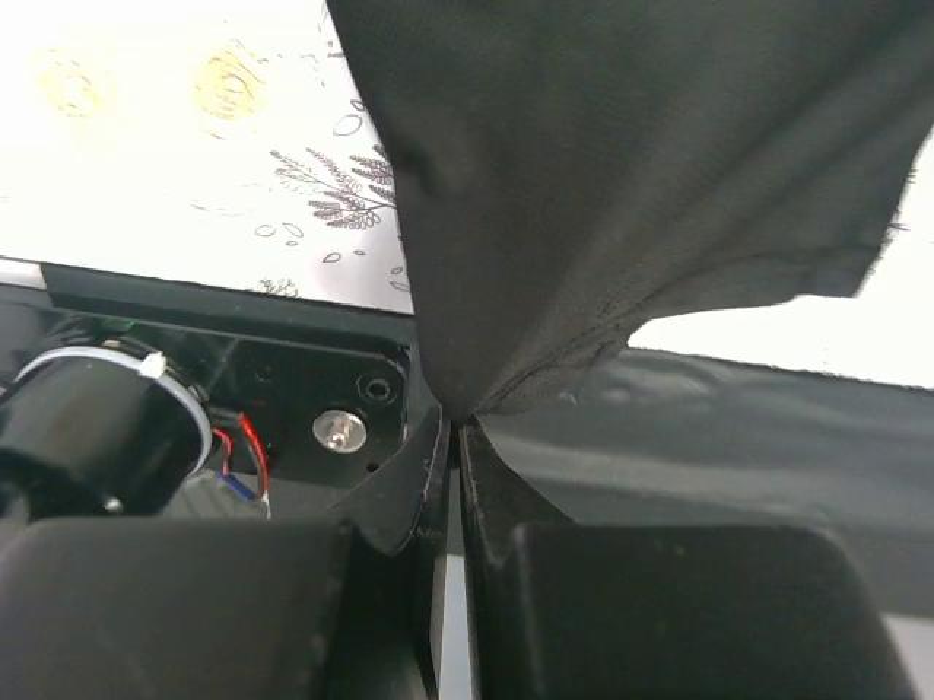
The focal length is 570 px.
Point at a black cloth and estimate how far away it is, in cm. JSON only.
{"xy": [615, 164], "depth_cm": 15.2}
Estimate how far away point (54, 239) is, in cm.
18.0
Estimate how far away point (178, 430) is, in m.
0.189
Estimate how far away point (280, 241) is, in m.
0.174
